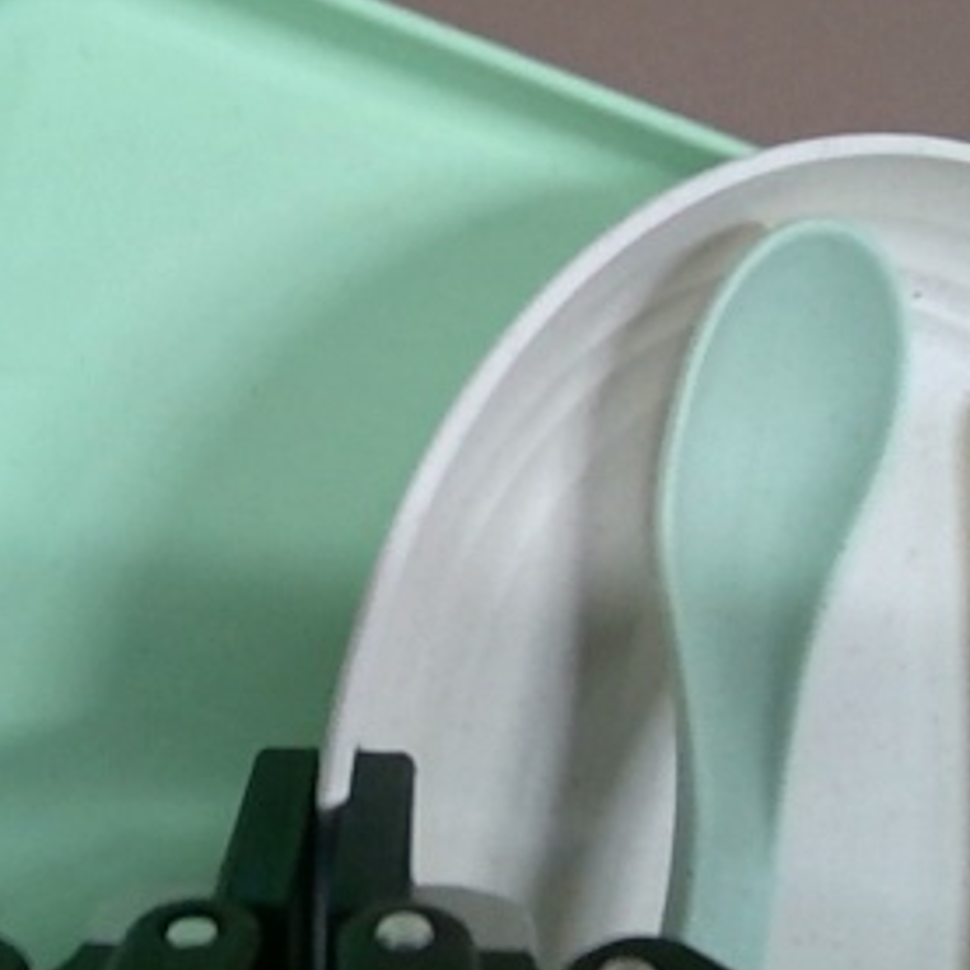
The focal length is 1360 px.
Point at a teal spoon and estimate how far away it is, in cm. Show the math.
Position in the image: (793, 390)
Edge pixels: (672, 866), (831, 223)
Size in pixels = √((831 - 672)² + (866 - 223)²) = 662 px
True size ≈ 8.4 cm
Distance = focal length × true size / size in pixels = 1360 × 8.4 / 662 = 17.3 cm
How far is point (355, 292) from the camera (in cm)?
19.9
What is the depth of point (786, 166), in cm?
16.6
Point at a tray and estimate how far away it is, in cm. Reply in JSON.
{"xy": [162, 225], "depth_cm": 18.9}
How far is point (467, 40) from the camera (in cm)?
20.1
